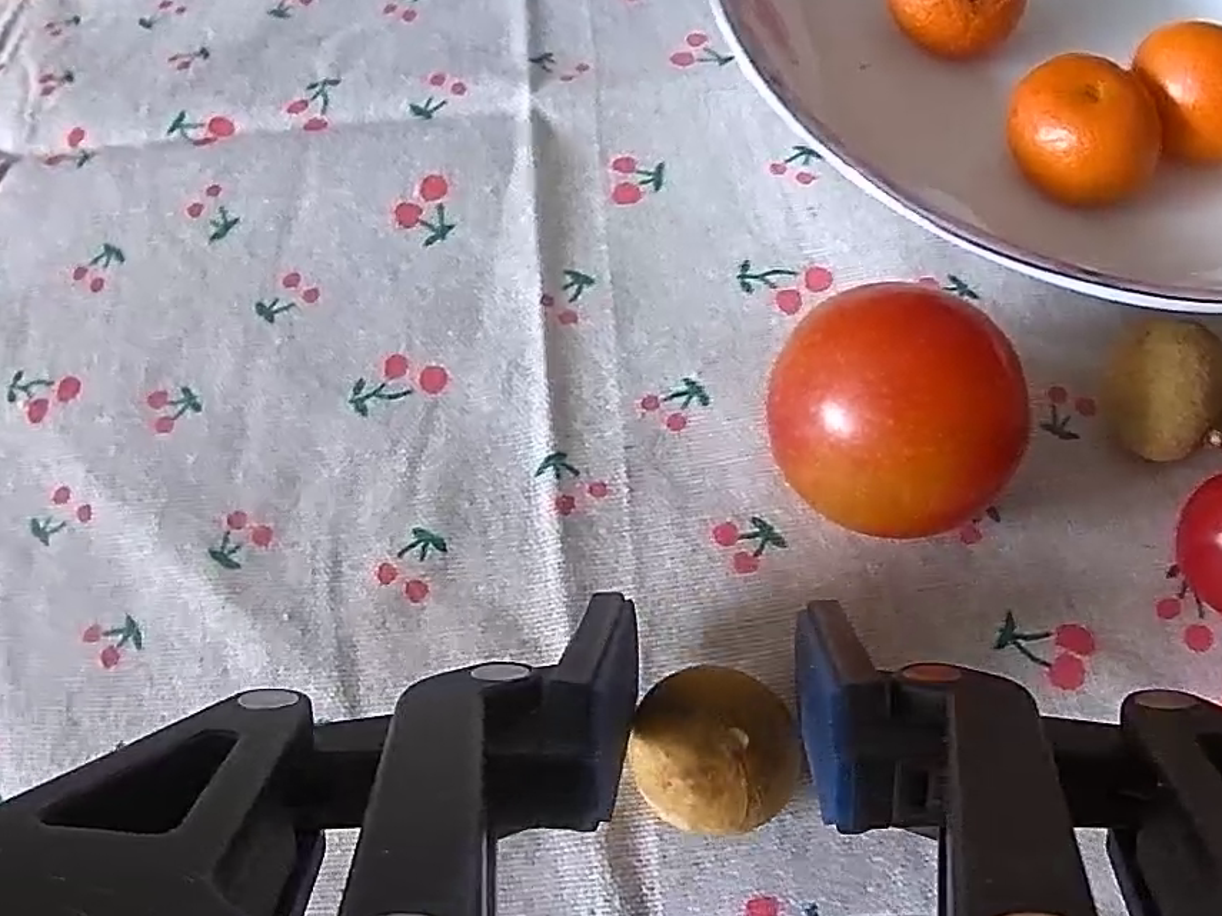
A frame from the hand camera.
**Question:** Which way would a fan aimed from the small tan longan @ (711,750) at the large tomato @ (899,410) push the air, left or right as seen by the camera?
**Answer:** right

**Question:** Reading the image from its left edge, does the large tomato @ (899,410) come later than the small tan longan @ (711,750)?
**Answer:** yes

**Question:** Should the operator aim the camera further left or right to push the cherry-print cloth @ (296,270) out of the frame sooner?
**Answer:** right

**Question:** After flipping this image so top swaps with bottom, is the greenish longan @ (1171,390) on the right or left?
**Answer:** right

